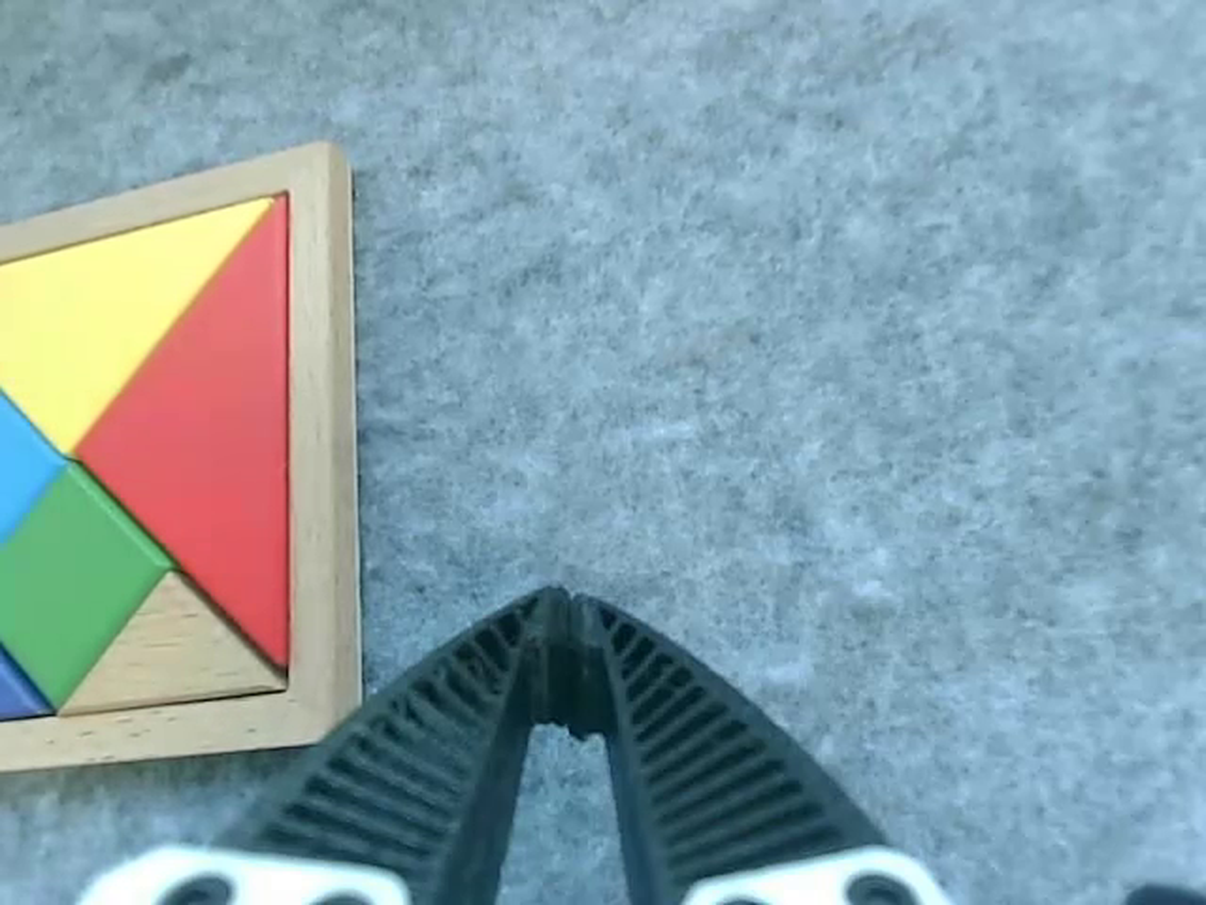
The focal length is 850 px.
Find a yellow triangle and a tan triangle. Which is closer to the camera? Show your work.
Yellow triangle: pixel (85, 310), depth ≈ 18.1 cm
Tan triangle: pixel (174, 655), depth ≈ 15.6 cm
Depths: 15.6 < 18.1
Closer: tan triangle
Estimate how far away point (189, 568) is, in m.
0.159
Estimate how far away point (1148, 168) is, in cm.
14.3
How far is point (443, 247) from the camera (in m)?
0.175
